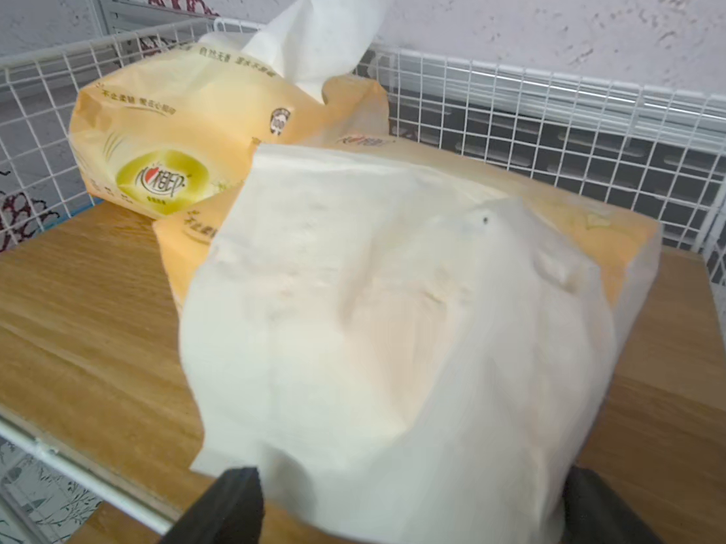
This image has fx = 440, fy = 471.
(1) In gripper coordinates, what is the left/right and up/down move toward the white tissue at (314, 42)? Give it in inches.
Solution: 1.9 inches left, then 3.0 inches up.
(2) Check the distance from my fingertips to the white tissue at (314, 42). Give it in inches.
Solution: About 7.5 inches.
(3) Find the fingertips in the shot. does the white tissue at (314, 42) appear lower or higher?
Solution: Higher.
